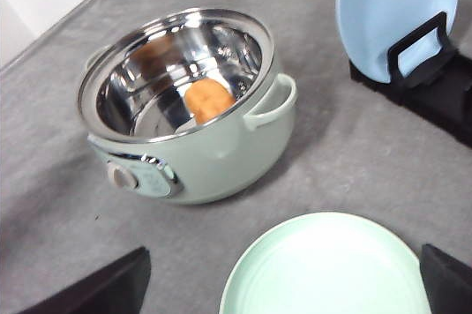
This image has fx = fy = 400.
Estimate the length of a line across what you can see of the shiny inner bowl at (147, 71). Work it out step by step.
Actual span ≈ 22.7 cm
Edge pixels: (85, 120), (264, 30)
Span in the image = √((264 − 85)² + (120 − 30)²) = 200 px
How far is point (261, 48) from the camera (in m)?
0.46
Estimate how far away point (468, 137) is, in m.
0.47
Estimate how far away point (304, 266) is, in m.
0.41
